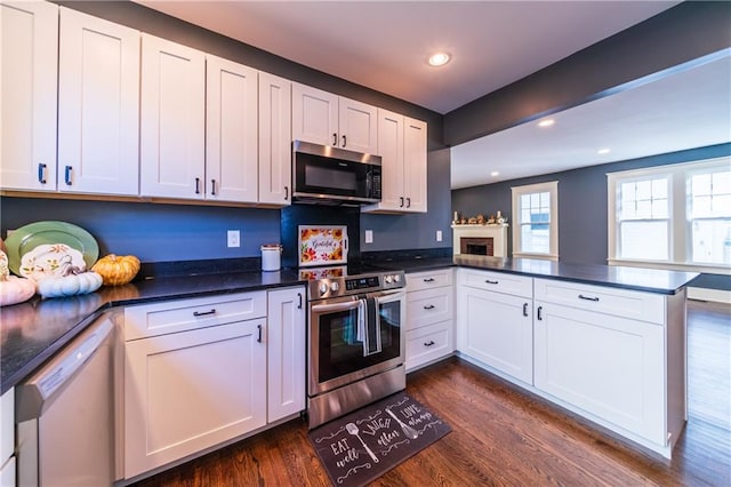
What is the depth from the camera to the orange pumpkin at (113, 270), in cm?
154.7
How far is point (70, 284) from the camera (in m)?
1.278
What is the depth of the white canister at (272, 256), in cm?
209.2
